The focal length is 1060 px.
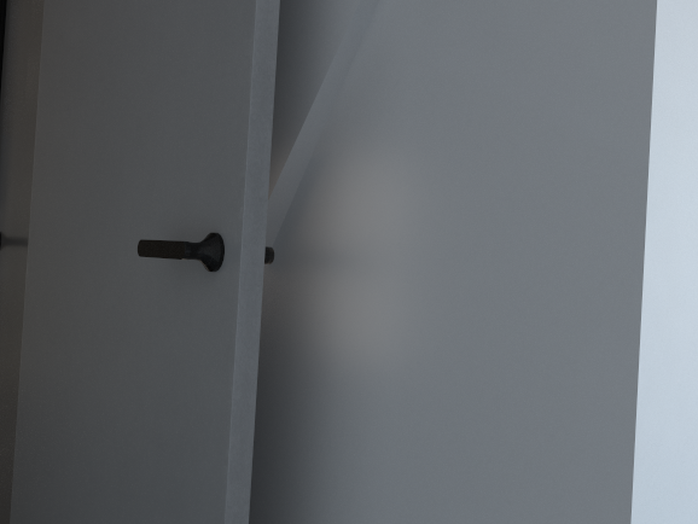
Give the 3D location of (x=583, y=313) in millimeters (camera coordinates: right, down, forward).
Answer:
(273, 59, 1235)

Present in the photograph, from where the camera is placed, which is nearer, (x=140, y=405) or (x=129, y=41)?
(x=140, y=405)

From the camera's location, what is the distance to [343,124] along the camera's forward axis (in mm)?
1664

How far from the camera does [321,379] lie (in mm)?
1679

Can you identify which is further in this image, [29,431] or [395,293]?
[29,431]

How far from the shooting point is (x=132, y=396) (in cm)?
183

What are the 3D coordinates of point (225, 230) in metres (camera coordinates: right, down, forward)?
(-0.19, -0.05, 1.59)

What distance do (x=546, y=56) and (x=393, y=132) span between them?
315mm

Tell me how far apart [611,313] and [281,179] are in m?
0.70

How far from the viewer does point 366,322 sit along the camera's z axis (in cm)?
159

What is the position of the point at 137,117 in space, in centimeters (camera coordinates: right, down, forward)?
(-37, -26, 188)

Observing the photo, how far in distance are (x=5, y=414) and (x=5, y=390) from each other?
7 centimetres

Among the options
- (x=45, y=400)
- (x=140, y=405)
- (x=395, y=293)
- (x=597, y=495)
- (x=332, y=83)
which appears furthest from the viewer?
(x=45, y=400)

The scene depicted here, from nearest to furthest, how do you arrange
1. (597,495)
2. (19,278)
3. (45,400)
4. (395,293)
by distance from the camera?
1. (597,495)
2. (395,293)
3. (45,400)
4. (19,278)

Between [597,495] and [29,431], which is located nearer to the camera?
[597,495]

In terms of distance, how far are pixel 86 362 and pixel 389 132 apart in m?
0.81

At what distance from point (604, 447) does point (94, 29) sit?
134 centimetres

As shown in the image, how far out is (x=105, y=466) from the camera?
1910 millimetres

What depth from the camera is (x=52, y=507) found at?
2.11m

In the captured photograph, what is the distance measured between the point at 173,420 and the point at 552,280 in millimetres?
712

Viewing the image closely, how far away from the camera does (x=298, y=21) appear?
5.58ft

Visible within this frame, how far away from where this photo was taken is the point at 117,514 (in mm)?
1857

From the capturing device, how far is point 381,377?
1.55 metres
